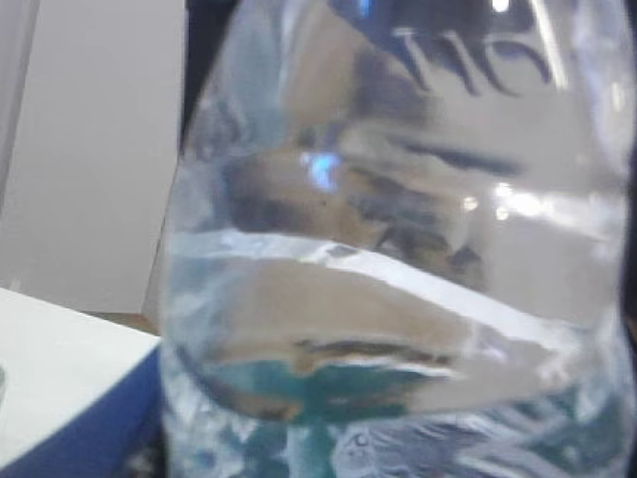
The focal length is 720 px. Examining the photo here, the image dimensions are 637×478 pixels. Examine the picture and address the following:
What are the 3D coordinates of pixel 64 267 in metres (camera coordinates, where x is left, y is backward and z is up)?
(0.689, -2.064, -0.074)

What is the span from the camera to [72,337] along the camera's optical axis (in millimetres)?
751

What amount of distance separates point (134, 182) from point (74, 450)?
6.497 ft

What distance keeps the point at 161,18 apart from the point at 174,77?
15.4cm

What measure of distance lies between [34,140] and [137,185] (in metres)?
0.279

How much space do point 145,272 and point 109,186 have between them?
10.50 inches

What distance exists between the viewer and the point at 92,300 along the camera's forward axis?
2.107 meters

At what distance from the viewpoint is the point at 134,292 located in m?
2.118

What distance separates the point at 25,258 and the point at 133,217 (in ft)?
1.006

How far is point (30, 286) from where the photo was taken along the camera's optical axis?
209.4cm

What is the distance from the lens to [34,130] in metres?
1.936

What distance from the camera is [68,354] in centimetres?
72.2

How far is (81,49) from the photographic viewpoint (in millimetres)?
1858

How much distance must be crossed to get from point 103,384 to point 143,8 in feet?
4.513

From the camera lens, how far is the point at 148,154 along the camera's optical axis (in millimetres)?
1980

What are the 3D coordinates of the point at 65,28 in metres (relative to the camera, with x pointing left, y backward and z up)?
(0.632, -1.841, 0.528)

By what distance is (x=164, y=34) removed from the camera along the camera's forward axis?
187.4 centimetres

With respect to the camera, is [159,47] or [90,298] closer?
[159,47]

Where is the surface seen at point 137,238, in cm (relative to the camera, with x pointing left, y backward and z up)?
(49.6, -206.0, 0.5)
